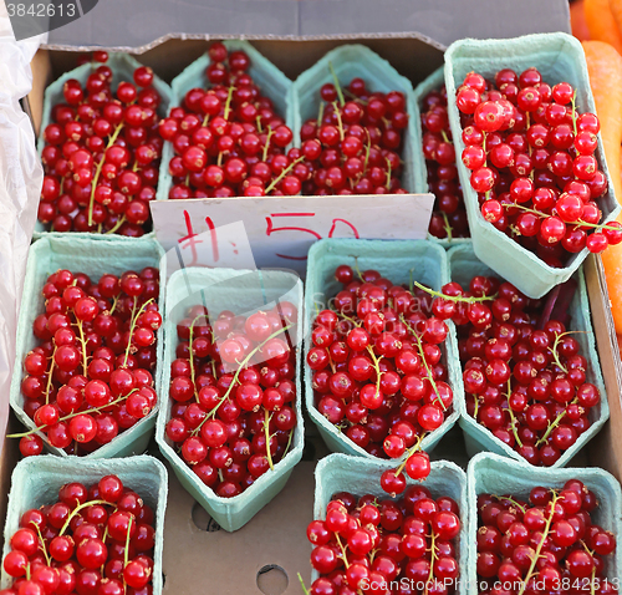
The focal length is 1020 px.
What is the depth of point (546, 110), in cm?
47.9
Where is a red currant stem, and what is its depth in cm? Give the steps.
Location: (72, 415)
Edge pixels: (8, 437), (137, 390)
Size in pixels = √((137 - 8)² + (437 - 390)²) = 137 px
Actual size ≈ 5.9 cm
Distance = focal length · actual size / size in pixels = 1020 · 5.9 / 137 = 43.9 cm
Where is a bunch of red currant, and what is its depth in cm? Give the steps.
Location: (381, 370)
Edge pixels: (361, 273), (403, 489)
Size in pixels = √((403 - 361)² + (489 - 273)²) = 220 px
Actual size ≈ 10.1 cm
Distance = focal length · actual size / size in pixels = 1020 · 10.1 / 220 = 46.8 cm
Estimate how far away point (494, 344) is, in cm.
47.6
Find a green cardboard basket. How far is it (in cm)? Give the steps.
Location: (240, 303)
Edge pixels: (225, 270), (233, 529)
Size in pixels = √((233 - 225)² + (529 - 270)²) = 259 px
Actual size ≈ 12.6 cm
Distance = focal length · actual size / size in pixels = 1020 · 12.6 / 259 = 49.6 cm
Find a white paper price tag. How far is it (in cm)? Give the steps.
Location: (280, 227)
Edge pixels: (156, 234), (429, 214)
Size in pixels = √((429 - 156)² + (234 - 214)²) = 274 px
Actual size ≈ 13.3 cm
Distance = focal length · actual size / size in pixels = 1020 · 13.3 / 274 = 49.5 cm
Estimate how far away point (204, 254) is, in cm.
50.2
